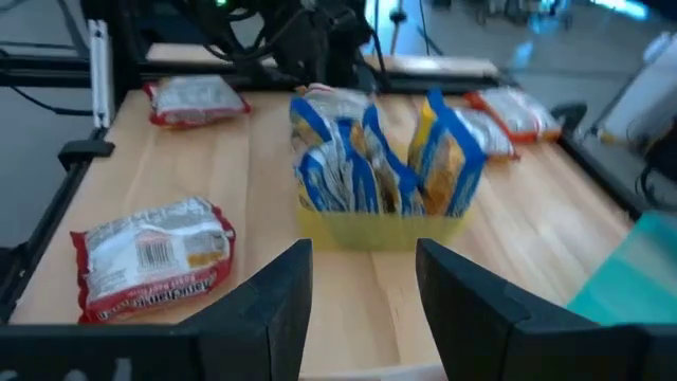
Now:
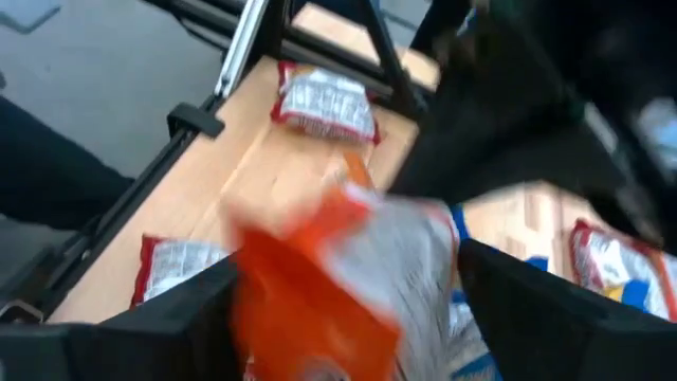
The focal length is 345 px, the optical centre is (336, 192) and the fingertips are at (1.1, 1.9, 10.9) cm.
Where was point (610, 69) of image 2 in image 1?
out of view
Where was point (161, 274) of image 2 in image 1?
[97, 246]
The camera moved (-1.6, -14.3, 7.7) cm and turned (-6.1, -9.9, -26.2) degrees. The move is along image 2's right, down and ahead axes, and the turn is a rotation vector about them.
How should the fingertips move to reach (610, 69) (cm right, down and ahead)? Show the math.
Same point in image 1: out of view, so can't triangulate
Estimated depth ≈ 10.4 cm
Right of the camera ≈ 8.4 cm
Down from the camera ≈ -3.8 cm
Offset = (right, down, depth) - fingertips = (8.4, -3.8, 10.4) - (1.1, 1.9, 10.9) = (7.3, -5.7, -0.5) cm
Is that point where the fingertips would close? no
